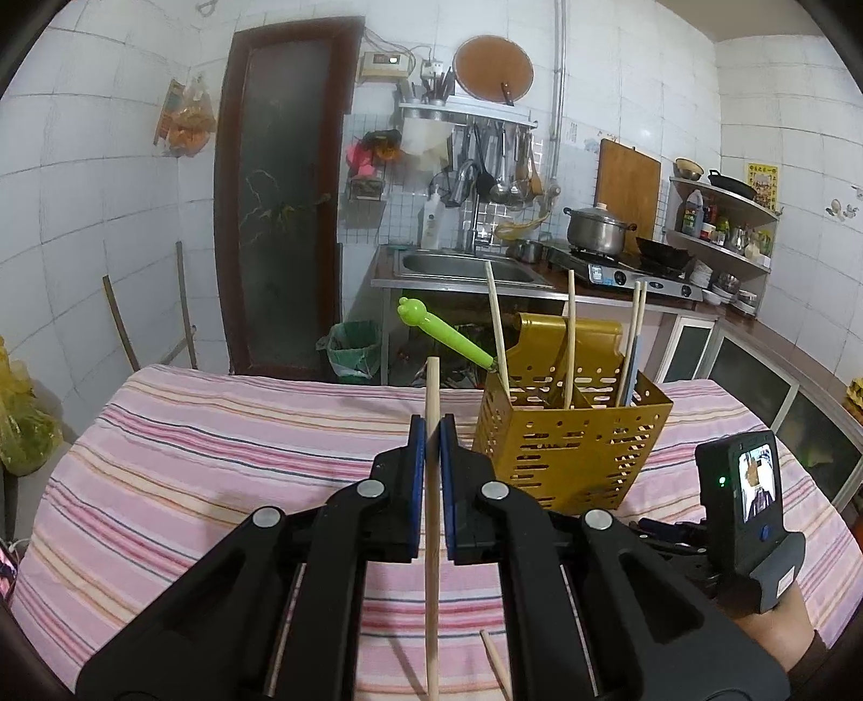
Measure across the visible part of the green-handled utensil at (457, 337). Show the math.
Actual span ≈ 8.1 cm
Edge pixels: (397, 303), (493, 358)
Span in pixels = √((493 − 397)² + (358 − 303)²) = 111 px
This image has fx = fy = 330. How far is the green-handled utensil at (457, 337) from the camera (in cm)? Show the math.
Distance from the camera = focal length × actual span ÷ span in pixels = 330 × 8.1 ÷ 111 = 24.1 cm
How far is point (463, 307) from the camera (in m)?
1.06
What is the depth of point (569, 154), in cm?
130.0
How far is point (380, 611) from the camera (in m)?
0.17
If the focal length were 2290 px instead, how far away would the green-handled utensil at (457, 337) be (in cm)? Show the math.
Distance from the camera = focal length × actual span ÷ span in pixels = 2290 × 8.1 ÷ 111 = 167.1 cm
